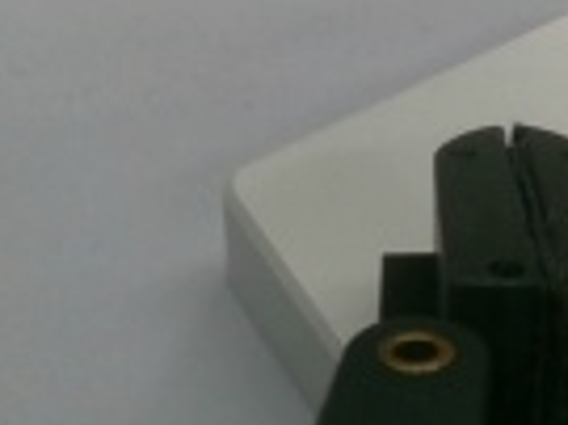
Question: How far would I have to move to get from the surface at <553, 321> to the surface at <368, 170> in a straight line in m? A rough figure will do. Format: JSON
Answer: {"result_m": 0.06}

Question: What distance separates the surface at <553, 321> from the camera in m? A rough figure will do. Format: JSON
Answer: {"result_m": 0.08}

Question: Work out how much farther the surface at <254, 380> lies from the camera than the surface at <565, 300> does. Answer in m. A rough figure will do. Format: JSON
Answer: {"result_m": 0.06}

